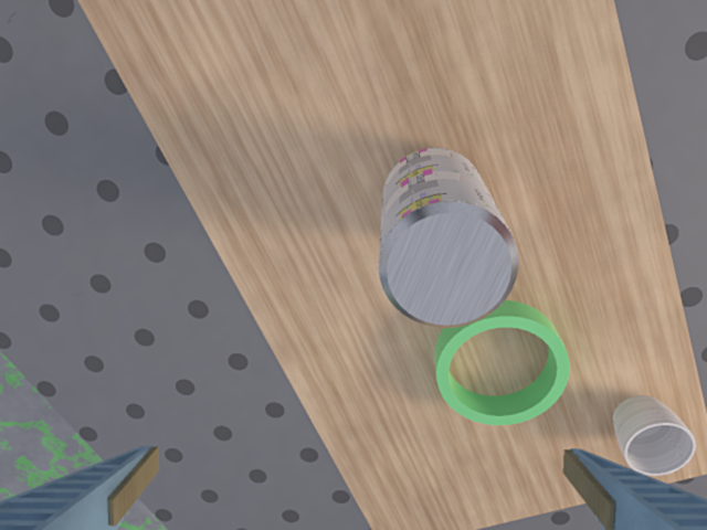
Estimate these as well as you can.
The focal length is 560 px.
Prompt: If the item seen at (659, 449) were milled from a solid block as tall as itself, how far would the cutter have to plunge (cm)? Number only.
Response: 3.4

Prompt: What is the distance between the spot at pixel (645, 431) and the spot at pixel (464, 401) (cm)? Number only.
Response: 14.8

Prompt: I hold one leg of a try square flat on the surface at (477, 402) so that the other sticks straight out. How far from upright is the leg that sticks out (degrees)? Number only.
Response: 90

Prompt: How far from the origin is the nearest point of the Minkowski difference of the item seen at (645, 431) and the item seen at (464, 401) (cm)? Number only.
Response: 5.4

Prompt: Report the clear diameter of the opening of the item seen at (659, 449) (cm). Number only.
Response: 4.5

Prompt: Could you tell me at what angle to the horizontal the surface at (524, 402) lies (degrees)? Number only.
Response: 90

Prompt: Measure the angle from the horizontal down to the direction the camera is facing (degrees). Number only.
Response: 66

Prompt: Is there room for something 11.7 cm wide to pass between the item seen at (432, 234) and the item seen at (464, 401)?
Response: No.

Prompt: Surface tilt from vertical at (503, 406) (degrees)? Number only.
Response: 0

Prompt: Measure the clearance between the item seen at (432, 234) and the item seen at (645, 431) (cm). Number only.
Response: 18.5

